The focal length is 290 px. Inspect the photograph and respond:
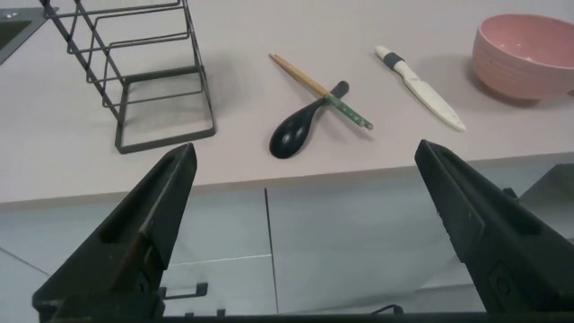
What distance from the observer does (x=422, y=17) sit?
621 millimetres

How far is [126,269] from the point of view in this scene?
0.072m

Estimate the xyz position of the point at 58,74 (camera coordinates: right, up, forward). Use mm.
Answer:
(-362, 145, 465)

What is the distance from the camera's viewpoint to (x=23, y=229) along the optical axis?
36.8 centimetres

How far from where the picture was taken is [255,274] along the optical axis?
1.936 feet

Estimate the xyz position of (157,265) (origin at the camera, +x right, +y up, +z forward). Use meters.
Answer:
(-0.039, -0.030, 0.089)

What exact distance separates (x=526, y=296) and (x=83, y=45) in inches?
25.89

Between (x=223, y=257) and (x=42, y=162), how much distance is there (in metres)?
0.291

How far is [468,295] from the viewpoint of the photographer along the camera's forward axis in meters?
0.966

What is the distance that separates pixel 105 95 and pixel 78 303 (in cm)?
33.6

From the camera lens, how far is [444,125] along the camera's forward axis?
14.87 inches

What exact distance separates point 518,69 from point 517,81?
18 millimetres

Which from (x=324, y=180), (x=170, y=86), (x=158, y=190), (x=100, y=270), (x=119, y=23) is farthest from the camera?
(x=119, y=23)

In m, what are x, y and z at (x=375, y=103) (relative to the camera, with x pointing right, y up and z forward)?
(0.124, 0.085, 0.408)

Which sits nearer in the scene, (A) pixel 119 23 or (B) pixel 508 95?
(B) pixel 508 95

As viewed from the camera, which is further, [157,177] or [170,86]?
[170,86]

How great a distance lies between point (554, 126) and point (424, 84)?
6.71 inches

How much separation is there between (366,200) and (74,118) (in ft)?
1.329

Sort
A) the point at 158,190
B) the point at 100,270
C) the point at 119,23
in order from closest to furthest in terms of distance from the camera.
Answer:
the point at 100,270 → the point at 158,190 → the point at 119,23

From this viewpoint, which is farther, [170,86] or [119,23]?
[119,23]

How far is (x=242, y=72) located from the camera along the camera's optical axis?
0.462 meters

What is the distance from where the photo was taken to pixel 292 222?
42.7cm

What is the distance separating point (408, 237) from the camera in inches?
20.53
